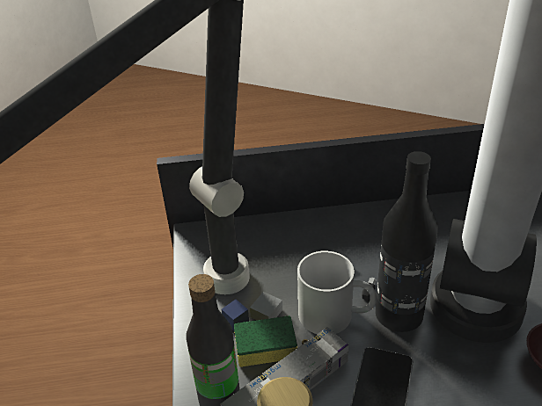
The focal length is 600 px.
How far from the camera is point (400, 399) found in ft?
2.734

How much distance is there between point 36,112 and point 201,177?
11.71 inches

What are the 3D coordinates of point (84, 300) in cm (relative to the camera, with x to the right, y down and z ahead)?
(-68.4, 35.9, 219.7)

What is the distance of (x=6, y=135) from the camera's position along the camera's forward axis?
2.121 feet

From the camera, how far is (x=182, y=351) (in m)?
0.923

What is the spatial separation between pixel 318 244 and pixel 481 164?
0.421 meters

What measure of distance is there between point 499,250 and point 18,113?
62.6 cm

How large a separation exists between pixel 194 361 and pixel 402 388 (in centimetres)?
29.8

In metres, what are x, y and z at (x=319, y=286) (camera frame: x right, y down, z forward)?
(0.080, 0.136, 0.984)

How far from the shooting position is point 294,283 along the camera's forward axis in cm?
102.4

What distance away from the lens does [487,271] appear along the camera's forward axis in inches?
33.44

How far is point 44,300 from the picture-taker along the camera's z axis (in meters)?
2.205

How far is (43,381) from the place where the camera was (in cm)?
193.1

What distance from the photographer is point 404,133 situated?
1116 millimetres
